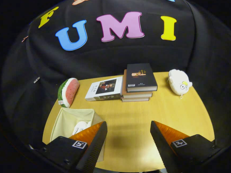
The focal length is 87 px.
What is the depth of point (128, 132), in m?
0.38
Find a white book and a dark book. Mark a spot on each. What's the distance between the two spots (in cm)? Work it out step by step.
White book: at (104, 89), depth ≈ 55.9 cm
Dark book: at (141, 76), depth ≈ 52.2 cm
Offset across the image ≈ 24.8 cm
Depth offset = 55.9 - 52.2 = 3.7 cm
Distance = √(offset across the image² + depth offset²) = √(24.8² + 3.7²) = 25.1 cm
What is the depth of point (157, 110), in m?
0.46
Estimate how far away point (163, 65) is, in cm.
83.2
